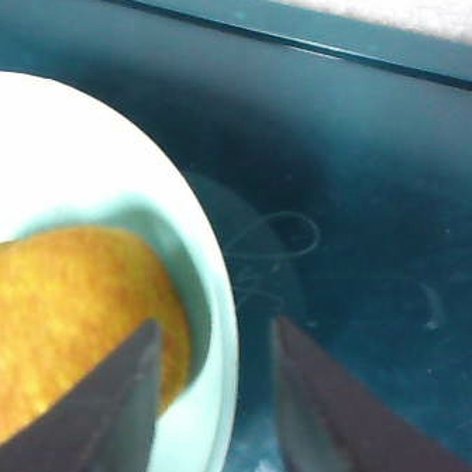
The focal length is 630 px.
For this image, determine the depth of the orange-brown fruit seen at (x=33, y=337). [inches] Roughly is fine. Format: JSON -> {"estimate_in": 5}
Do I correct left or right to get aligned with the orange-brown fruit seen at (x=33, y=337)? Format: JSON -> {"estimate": "left"}
